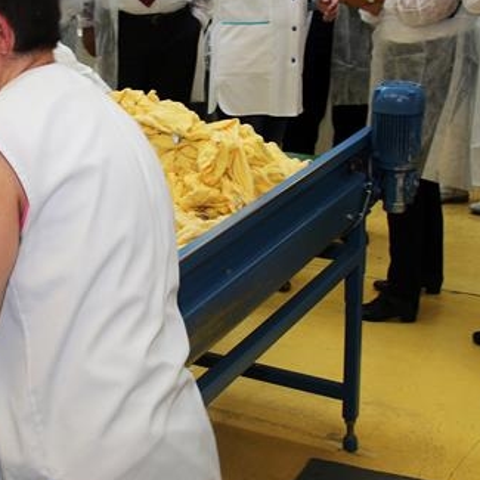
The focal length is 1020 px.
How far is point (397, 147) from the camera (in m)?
2.475
